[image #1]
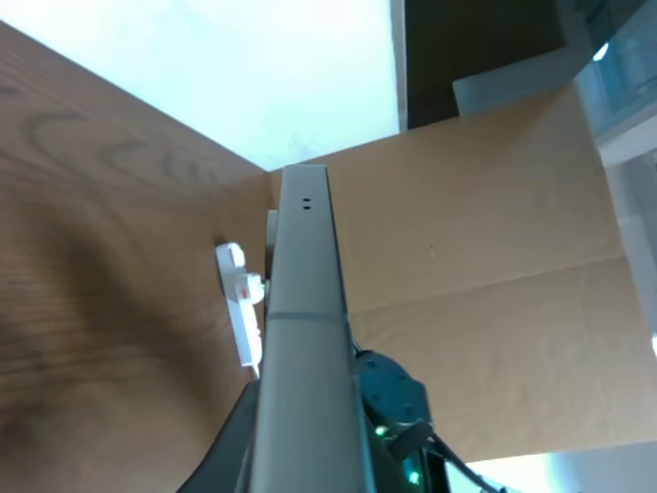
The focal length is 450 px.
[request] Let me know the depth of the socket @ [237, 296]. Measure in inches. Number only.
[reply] 29
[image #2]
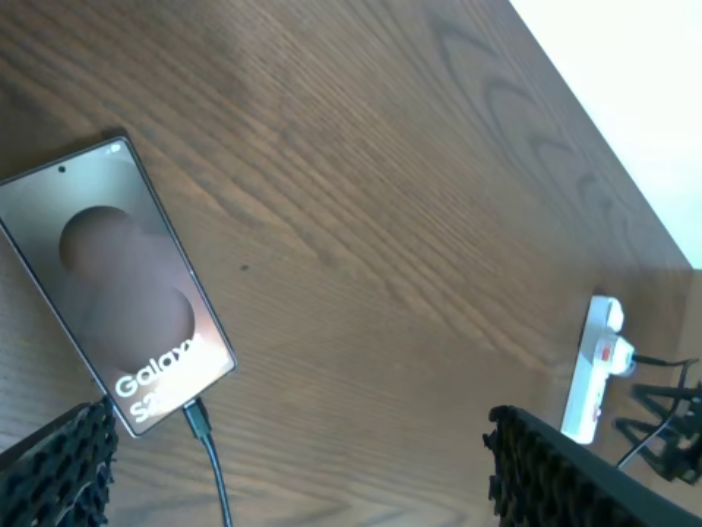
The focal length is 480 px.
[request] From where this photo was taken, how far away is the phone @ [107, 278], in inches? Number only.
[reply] 10
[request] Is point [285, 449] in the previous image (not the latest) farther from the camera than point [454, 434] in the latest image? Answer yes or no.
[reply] No.
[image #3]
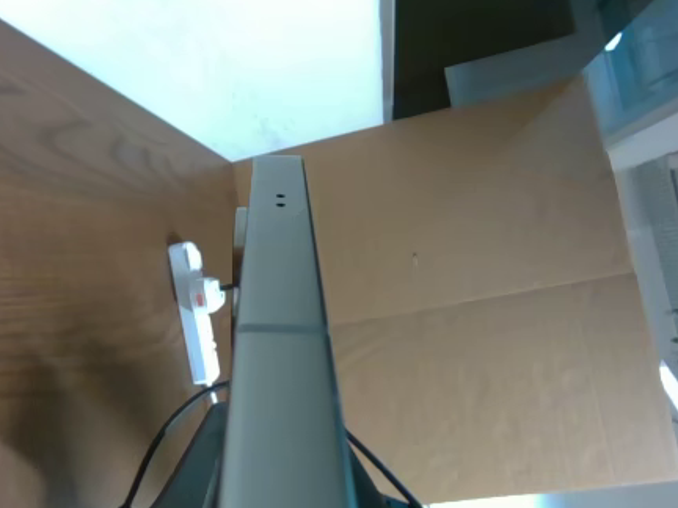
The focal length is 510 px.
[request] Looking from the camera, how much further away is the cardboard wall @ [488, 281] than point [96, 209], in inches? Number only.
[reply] 21
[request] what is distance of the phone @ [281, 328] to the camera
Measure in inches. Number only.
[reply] 3
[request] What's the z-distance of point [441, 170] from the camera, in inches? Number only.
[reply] 43
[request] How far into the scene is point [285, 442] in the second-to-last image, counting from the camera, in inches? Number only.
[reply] 14
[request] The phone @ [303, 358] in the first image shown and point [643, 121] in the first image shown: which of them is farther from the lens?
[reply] point [643, 121] in the first image shown
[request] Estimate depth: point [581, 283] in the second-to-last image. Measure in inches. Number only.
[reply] 27
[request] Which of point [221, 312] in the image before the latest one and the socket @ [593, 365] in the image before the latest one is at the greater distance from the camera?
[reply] socket @ [593, 365] in the image before the latest one
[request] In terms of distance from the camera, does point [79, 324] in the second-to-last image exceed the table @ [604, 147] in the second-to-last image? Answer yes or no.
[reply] No.
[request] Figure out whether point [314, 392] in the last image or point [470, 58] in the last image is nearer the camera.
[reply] point [314, 392] in the last image
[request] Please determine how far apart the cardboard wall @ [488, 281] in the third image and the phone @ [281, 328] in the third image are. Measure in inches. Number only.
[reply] 41
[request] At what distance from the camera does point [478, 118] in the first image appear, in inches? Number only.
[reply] 42
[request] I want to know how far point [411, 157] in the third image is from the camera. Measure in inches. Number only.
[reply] 44
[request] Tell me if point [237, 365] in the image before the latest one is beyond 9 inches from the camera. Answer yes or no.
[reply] Yes.
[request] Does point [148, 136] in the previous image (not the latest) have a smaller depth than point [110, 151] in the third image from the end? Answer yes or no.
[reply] Yes.
